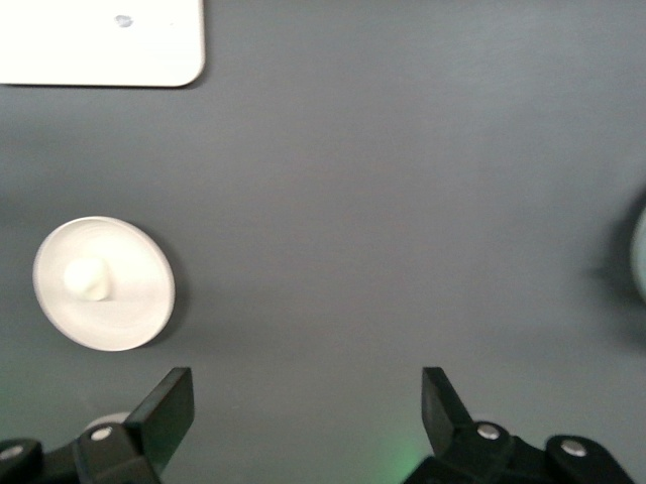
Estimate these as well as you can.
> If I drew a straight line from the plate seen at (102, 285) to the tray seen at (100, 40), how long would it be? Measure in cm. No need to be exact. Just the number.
33
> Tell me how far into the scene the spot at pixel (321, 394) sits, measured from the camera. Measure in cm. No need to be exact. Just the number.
59
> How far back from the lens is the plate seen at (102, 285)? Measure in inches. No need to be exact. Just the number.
22
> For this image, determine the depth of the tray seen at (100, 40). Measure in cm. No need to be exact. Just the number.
50
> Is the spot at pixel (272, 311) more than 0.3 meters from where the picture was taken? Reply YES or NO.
YES.
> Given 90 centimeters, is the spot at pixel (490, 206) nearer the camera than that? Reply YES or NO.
YES.
